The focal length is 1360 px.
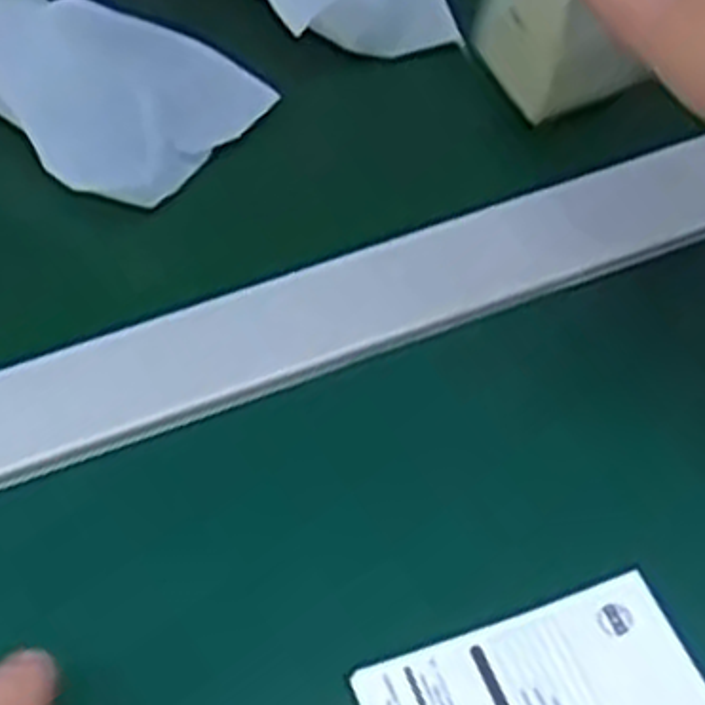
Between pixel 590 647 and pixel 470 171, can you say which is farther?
pixel 470 171

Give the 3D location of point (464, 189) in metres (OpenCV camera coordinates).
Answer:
(0.041, -0.060, 0.500)

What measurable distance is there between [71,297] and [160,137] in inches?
3.03

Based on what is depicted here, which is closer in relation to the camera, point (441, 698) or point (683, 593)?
point (441, 698)

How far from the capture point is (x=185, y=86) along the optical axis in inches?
19.30

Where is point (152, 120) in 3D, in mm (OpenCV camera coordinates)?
(-70, -82, 483)

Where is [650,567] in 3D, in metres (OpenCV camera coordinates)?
(0.109, 0.078, 0.493)

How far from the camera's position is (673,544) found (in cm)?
48.9

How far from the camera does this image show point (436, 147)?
512 mm

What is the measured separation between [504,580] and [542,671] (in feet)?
0.489

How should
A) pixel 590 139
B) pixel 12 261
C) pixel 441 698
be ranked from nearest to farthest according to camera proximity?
pixel 441 698, pixel 590 139, pixel 12 261

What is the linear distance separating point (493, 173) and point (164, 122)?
11.9 centimetres

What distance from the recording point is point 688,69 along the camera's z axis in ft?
1.236

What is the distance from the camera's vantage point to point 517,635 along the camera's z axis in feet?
1.231

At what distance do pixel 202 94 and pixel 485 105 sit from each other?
0.343ft

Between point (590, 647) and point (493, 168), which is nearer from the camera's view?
point (590, 647)

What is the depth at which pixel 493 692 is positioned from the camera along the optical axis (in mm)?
365

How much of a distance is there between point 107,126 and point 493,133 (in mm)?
139

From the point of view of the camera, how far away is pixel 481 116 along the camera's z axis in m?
0.507

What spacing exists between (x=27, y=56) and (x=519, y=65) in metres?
0.172

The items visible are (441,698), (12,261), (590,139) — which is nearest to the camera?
(441,698)

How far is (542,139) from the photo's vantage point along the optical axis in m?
0.491

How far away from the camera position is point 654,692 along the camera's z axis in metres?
0.363
